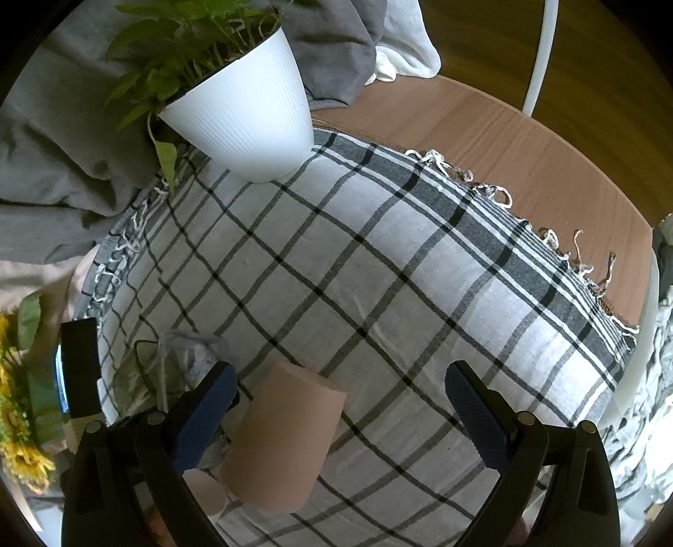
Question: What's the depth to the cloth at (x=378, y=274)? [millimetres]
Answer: 220 millimetres

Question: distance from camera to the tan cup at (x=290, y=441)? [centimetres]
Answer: 14.6 centimetres

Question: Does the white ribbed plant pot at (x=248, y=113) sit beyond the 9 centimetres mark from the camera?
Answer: Yes

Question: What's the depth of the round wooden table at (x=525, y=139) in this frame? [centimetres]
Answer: 21.9 centimetres

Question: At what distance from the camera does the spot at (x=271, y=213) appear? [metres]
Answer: 0.265 metres

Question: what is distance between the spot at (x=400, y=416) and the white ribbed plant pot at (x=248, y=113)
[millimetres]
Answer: 283 millimetres

